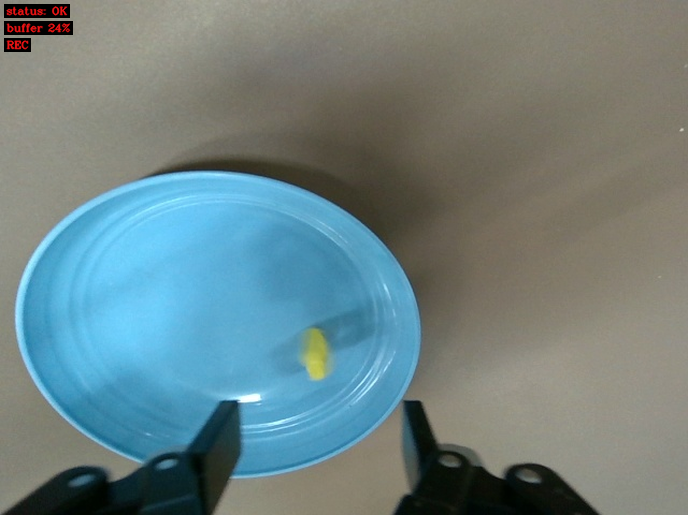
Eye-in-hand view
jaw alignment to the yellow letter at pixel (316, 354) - Left: 7 mm, up: 3 mm.
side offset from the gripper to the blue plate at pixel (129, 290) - Left: 101 mm.
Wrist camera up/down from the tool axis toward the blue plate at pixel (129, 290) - Up.
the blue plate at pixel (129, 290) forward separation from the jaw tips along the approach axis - 52 mm.
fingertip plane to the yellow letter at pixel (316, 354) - 73 mm.
